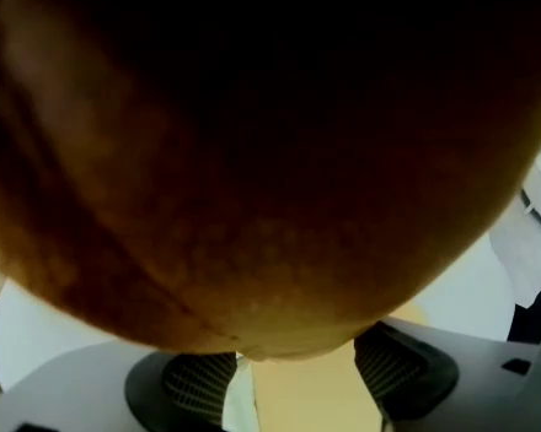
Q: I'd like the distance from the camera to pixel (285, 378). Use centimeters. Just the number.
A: 21.0
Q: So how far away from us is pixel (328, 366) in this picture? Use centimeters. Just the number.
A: 20.0
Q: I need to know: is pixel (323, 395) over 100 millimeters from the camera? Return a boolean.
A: true
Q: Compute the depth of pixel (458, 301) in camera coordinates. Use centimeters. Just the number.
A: 19.2
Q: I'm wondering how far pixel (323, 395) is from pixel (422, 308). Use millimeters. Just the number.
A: 201
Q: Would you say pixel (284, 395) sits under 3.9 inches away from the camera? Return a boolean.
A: false
